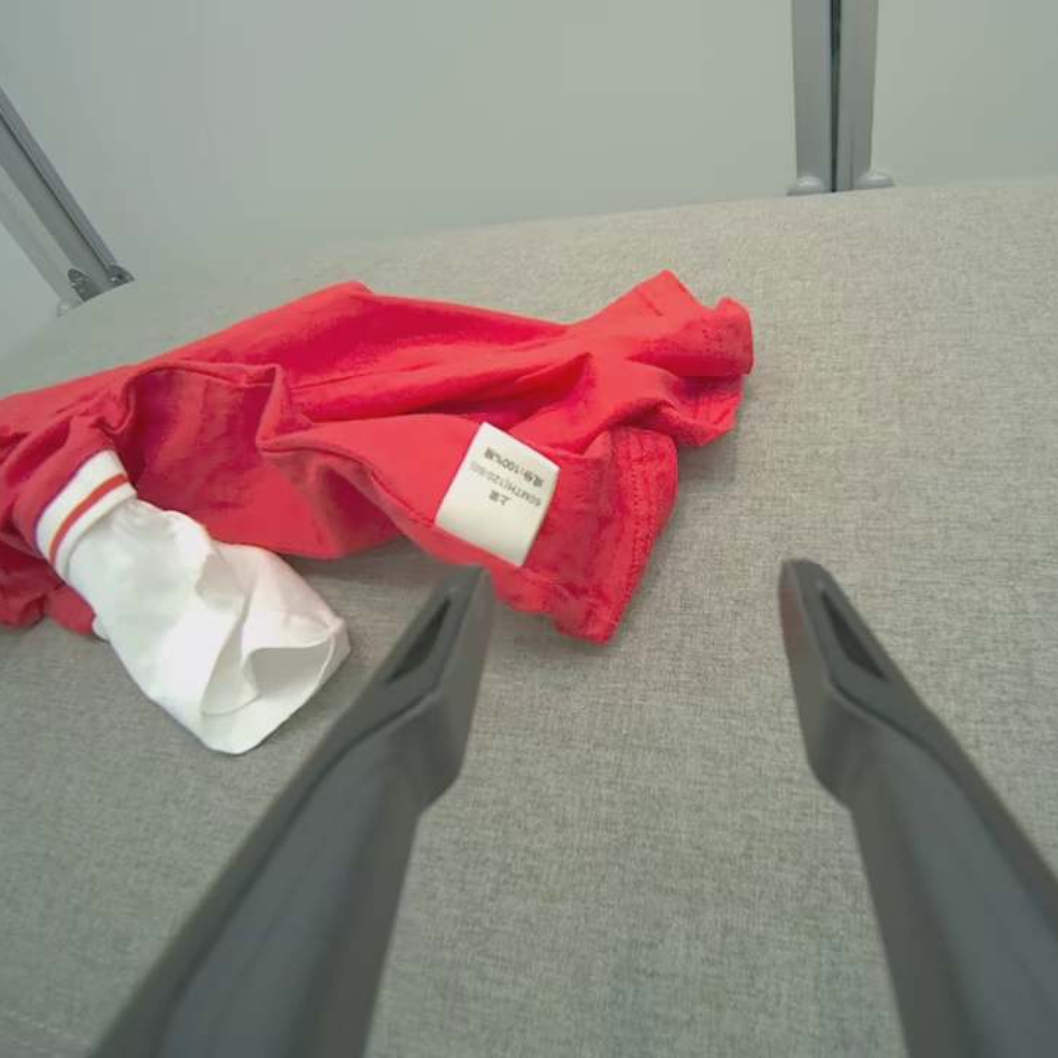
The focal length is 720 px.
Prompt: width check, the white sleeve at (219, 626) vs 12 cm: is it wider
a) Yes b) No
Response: b) No

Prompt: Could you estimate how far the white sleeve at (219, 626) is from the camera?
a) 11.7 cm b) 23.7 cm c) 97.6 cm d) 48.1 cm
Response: b) 23.7 cm

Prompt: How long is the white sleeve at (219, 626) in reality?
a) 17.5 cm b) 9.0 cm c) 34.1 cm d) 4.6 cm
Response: b) 9.0 cm

